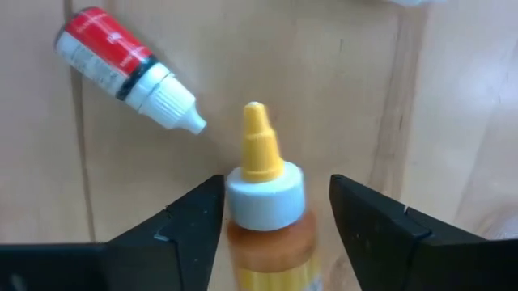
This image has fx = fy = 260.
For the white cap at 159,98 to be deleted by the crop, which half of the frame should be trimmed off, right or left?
Left.
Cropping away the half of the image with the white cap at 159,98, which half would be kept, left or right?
Right.
